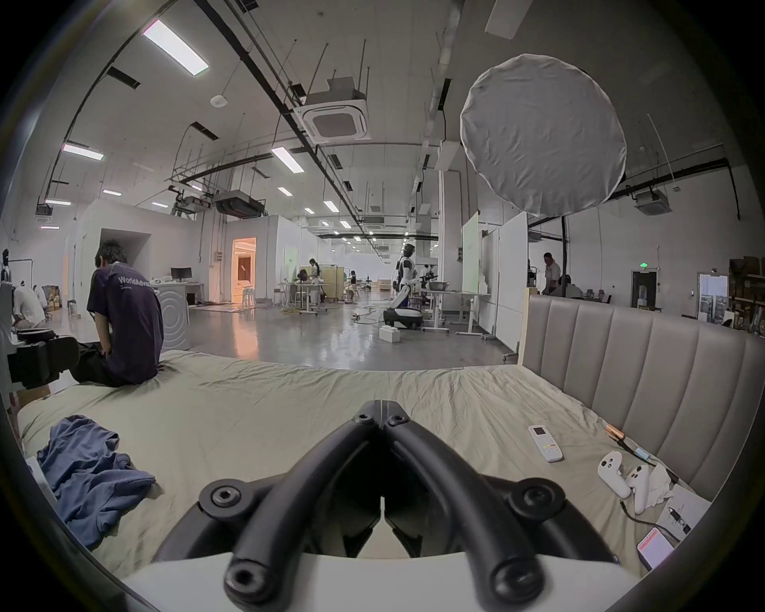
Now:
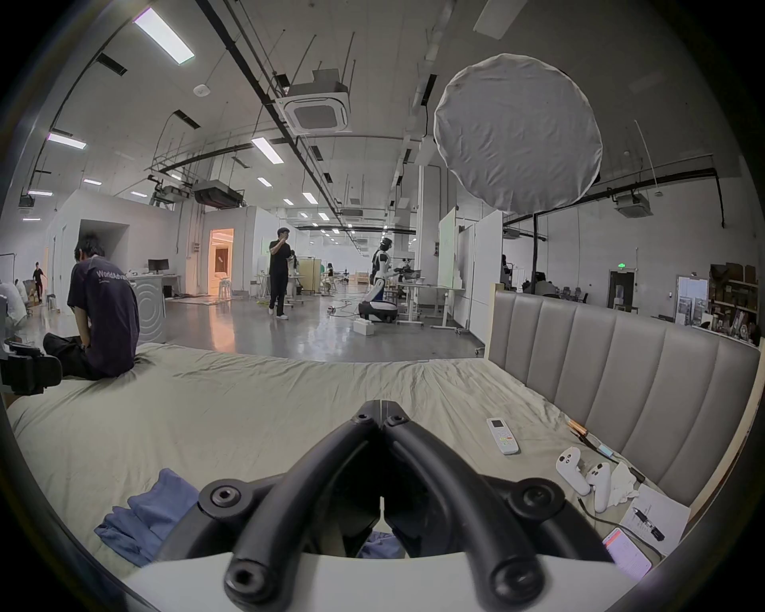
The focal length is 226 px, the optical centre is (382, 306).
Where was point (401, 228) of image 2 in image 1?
[423, 234]
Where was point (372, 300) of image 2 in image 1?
[397, 307]
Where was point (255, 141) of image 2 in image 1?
[274, 151]
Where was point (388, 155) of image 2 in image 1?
[407, 162]
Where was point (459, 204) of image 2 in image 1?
[480, 208]
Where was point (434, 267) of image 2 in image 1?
[458, 272]
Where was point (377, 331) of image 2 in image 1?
[403, 338]
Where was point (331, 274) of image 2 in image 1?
[354, 281]
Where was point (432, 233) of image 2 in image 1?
[454, 239]
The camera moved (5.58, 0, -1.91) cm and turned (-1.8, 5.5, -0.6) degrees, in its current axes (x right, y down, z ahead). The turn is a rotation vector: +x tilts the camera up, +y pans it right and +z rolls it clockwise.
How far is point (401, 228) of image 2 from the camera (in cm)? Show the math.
Match in image 1: (423, 234)
Lens distortion: small
Corrected for the turn = (423, 234) rotated by (1.8, -5.5, 0.6) degrees = (402, 227)
Shift in x = 402 - 401 = 1 px, too small to triangulate
Estimated depth ~ 703.8 cm
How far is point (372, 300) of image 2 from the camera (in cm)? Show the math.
Match in image 1: (397, 307)
Lens distortion: small
Corrected for the turn = (397, 307) rotated by (1.8, -5.5, 0.6) degrees = (375, 300)
Shift in x = 375 - 372 = 3 px, too small to triangulate
Estimated depth ~ 422.3 cm
